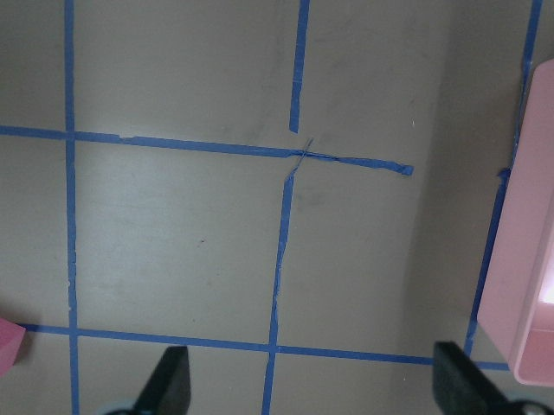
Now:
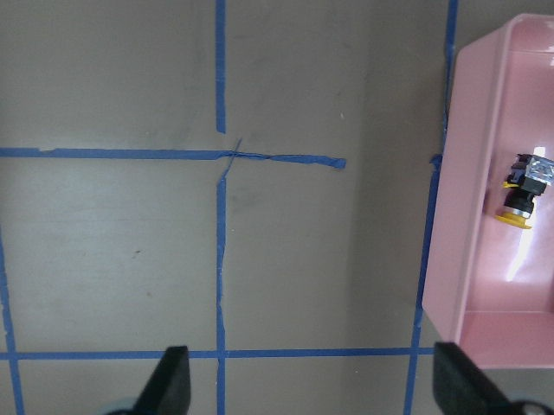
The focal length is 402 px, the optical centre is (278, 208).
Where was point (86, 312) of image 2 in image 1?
[147, 296]
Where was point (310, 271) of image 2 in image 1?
[367, 275]
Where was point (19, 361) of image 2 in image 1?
[79, 337]
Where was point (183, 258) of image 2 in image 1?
[245, 251]
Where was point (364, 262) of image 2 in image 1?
[422, 270]
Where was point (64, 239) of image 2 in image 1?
[134, 223]
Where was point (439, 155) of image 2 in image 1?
[507, 168]
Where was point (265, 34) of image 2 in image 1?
[345, 39]
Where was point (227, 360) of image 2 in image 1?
[277, 355]
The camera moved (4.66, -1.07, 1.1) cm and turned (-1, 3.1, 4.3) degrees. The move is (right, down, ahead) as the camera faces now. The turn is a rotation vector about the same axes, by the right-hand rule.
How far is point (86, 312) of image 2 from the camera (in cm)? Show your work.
Match in image 1: (147, 296)
Lens distortion: small
Without the rotation = (147, 296) rotated by (1, -3.1, -4.3) degrees = (130, 301)
Shift in x = 130 - 86 = 44 px
Pixels from centre = 130 - 278 = -148 px
Depth = (focal length × move right - pixels from centre × move ahead) / shift = (402 × 4.66 - (-148) × 1.1) / 44 = (1873.32 - (-162.8)) / 44 = 2036.12 / 44 = 46.3 cm
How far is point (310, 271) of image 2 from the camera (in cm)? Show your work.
Match in image 1: (367, 275)
Lens distortion: small
Without the rotation = (367, 275) rotated by (1, -3.1, -4.3) degrees = (349, 261)
Shift in x = 349 - 310 = 39 px
Pixels from centre = 349 - 278 = 71 px
Depth = (focal length × move right - pixels from centre × move ahead) / shift = (402 × 4.66 - 71 × 1.1) / 39 = (1873.32 - 78.1) / 39 = 1795.22 / 39 = 46.0 cm
